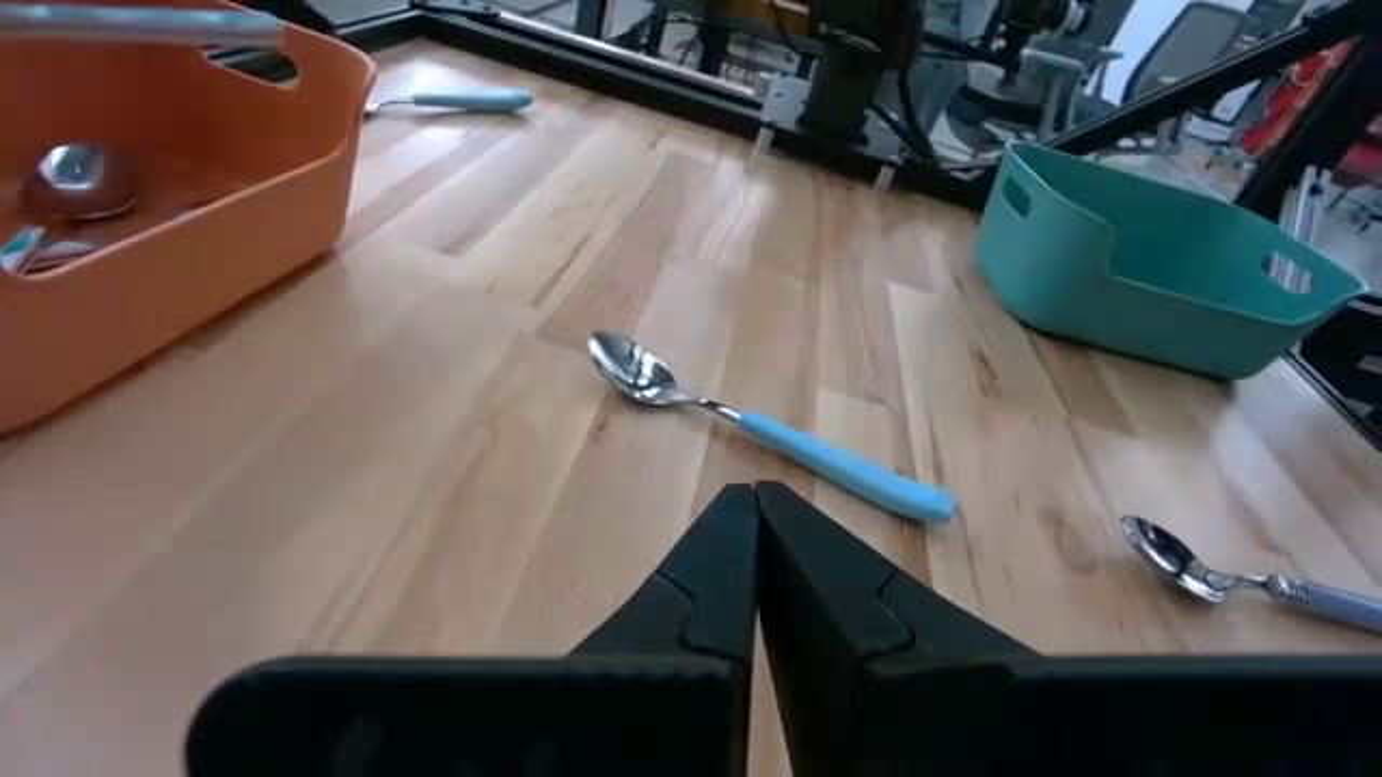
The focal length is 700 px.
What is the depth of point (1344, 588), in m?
0.303
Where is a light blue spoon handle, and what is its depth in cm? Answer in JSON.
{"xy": [1326, 596], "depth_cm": 27.7}
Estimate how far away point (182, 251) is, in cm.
22.2
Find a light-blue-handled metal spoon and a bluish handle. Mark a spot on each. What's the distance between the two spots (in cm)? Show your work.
Light-blue-handled metal spoon: at (631, 367), depth ≈ 28.2 cm
Bluish handle: at (497, 100), depth ≈ 49.6 cm
Gap across the image ≈ 23.0 cm
Depth gap = 49.6 − 28.2 = 21.4 cm
Total distance = √(gap across the image² + depth gap²) = √(23.0² + 21.4²) = 31.4 cm
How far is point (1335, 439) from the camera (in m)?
0.424
